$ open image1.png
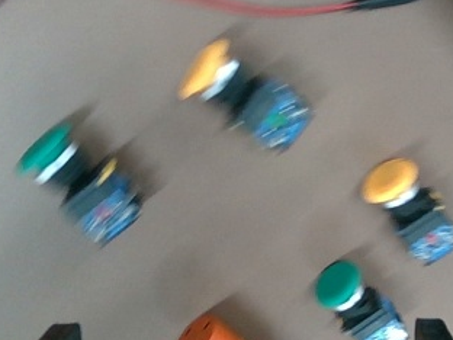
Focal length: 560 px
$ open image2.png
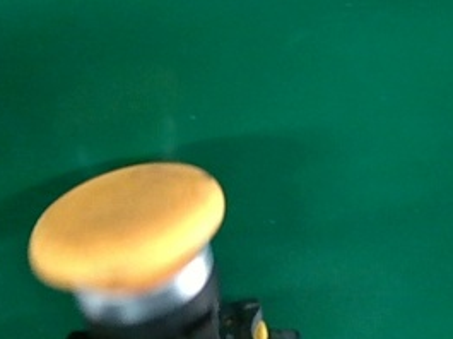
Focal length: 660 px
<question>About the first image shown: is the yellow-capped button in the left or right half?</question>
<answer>right</answer>
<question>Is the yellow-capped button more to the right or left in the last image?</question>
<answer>left</answer>
